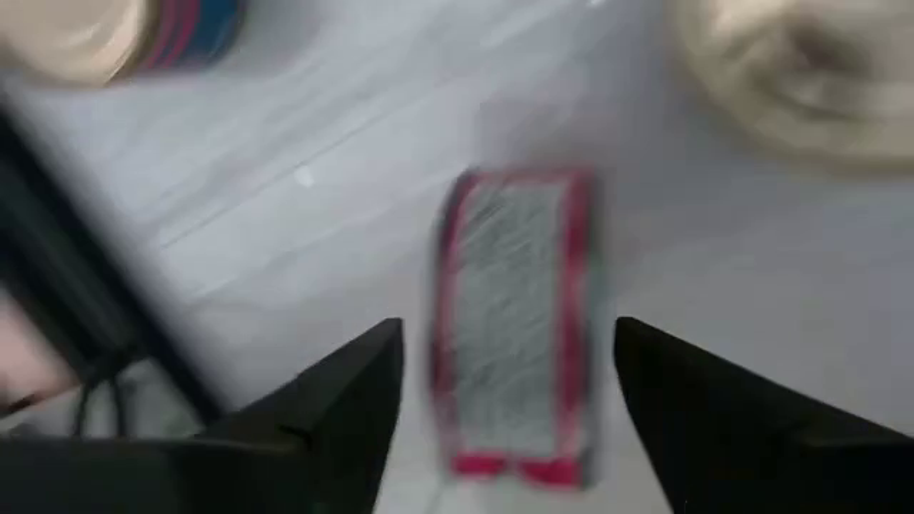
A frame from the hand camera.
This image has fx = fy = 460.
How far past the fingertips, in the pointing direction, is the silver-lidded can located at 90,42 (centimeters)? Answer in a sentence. The fingertips would come level with the silver-lidded can located at 90,42 after a forward move of 5.4 centimeters.
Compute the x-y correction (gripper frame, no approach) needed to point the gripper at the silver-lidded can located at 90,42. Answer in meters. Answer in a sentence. Aligning the claw with the silver-lidded can located at 90,42 in the tool frame takes 0.121 meters to the left and 0.070 meters up.
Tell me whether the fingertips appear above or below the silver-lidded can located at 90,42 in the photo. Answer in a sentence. The fingertips appear below the silver-lidded can located at 90,42 in the photo.
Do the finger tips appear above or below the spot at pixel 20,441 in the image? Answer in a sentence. The finger tips appear above the spot at pixel 20,441 in the image.
